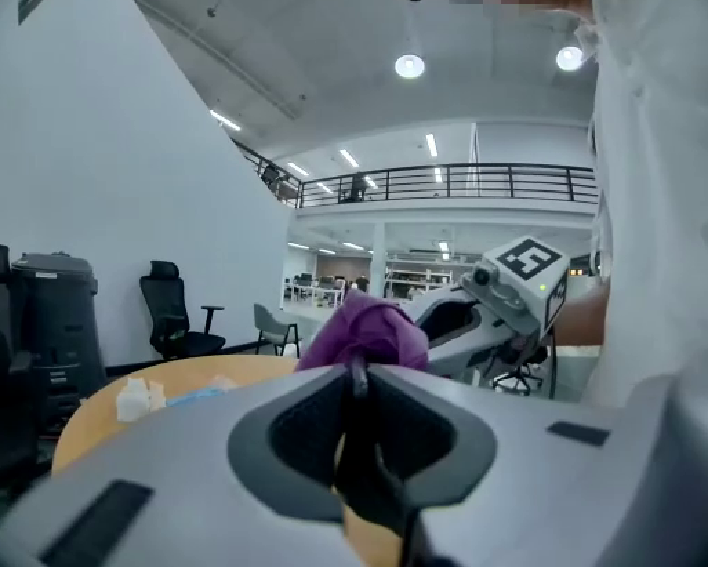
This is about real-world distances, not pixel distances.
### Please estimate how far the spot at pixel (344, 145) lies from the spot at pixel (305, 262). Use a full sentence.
Taking depth into account, the spot at pixel (344, 145) and the spot at pixel (305, 262) are 4.2 metres apart.

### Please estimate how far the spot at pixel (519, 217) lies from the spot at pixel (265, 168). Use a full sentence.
Taking depth into account, the spot at pixel (519, 217) and the spot at pixel (265, 168) are 5.4 metres apart.

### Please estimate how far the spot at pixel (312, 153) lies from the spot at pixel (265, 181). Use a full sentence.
Taking depth into account, the spot at pixel (312, 153) and the spot at pixel (265, 181) are 2.9 metres apart.

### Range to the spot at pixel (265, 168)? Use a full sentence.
The spot at pixel (265, 168) lies at roughly 4.2 metres from the camera.

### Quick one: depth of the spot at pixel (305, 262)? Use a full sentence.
The distance from the camera to the spot at pixel (305, 262) is 7.3 metres.

